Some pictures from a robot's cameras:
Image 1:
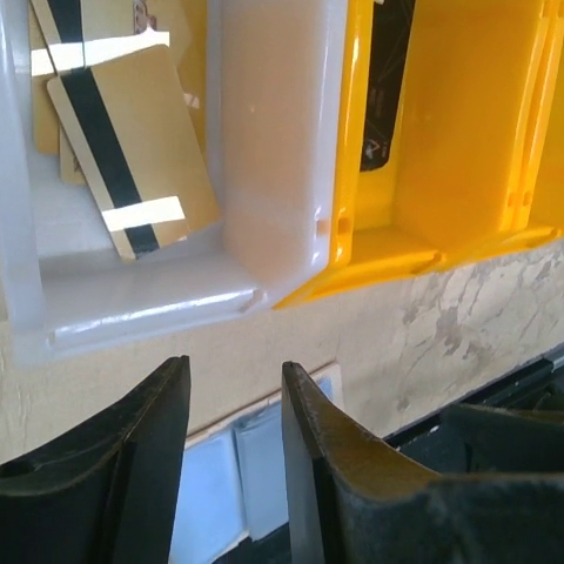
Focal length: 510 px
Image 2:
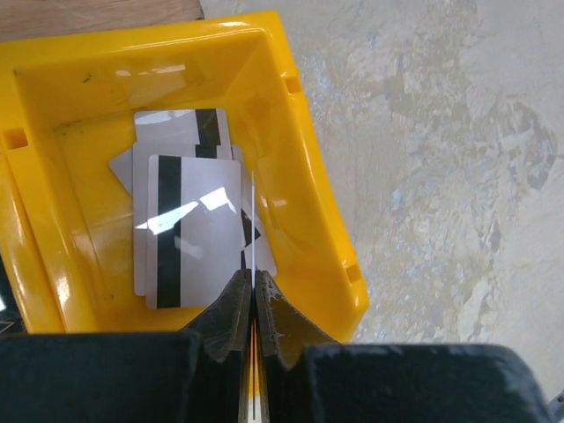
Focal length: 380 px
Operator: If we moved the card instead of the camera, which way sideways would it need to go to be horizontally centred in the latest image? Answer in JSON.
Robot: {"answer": "right"}
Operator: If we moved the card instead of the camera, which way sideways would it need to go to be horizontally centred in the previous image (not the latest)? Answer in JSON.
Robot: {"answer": "right"}
